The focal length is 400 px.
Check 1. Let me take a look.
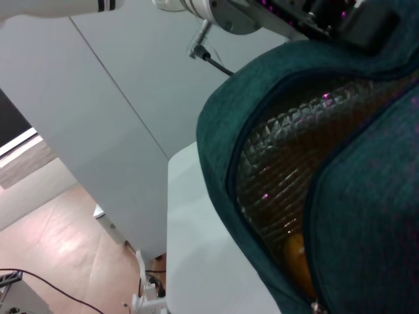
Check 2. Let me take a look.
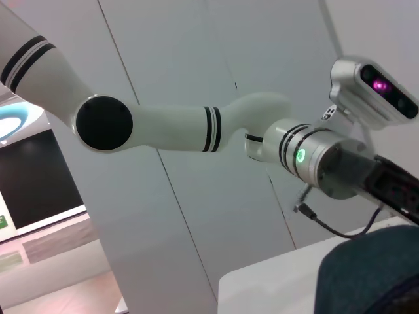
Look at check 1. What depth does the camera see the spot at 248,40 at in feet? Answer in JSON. {"answer_ft": 4.8}
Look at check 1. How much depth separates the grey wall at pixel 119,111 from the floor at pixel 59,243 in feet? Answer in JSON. {"answer_ft": 3.4}
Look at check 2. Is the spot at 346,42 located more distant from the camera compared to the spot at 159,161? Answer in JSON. {"answer": false}
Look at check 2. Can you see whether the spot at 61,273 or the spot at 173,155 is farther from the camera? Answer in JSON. {"answer": "spot at 61,273"}
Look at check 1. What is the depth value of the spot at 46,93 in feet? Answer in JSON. {"answer_ft": 5.0}
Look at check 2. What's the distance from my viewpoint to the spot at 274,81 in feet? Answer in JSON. {"answer_ft": 5.0}
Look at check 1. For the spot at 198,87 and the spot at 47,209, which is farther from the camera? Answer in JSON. {"answer": "spot at 47,209"}
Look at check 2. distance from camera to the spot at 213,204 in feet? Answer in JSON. {"answer_ft": 5.3}
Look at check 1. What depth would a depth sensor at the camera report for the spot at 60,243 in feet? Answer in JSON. {"answer_ft": 8.5}
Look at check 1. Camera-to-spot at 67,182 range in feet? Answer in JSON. {"answer_ft": 12.1}
